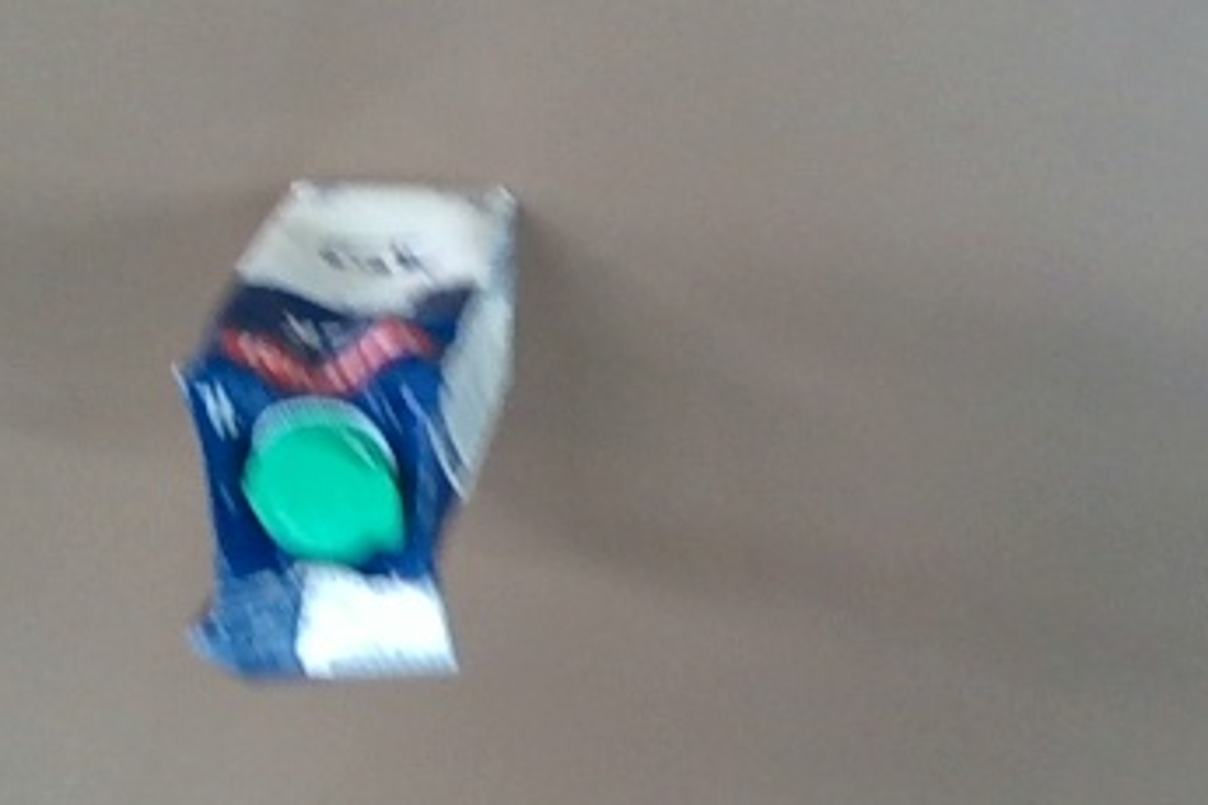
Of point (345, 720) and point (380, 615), point (380, 615) is higher.
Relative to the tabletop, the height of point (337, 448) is nineteen centimetres.
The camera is forty-seven centimetres above the tabletop.
